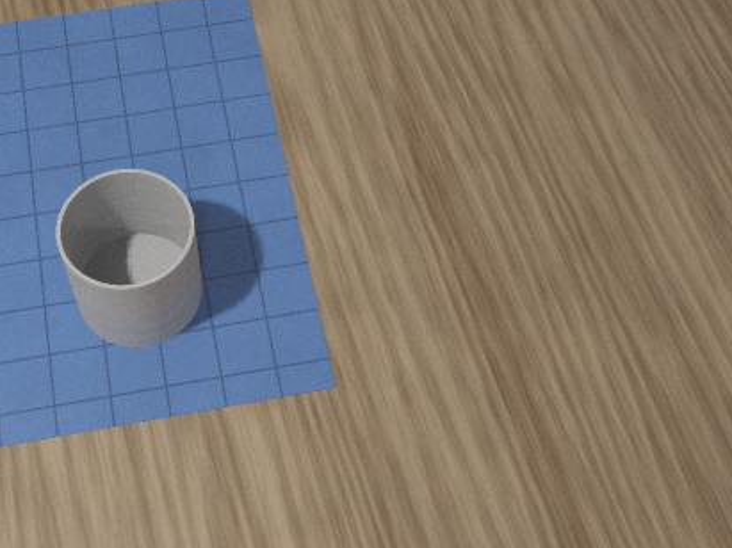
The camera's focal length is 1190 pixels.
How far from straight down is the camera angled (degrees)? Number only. 27
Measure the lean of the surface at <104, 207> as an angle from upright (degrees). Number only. 0
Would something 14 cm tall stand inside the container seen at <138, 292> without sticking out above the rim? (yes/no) No.
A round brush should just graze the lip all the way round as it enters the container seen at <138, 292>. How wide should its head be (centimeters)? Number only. 7
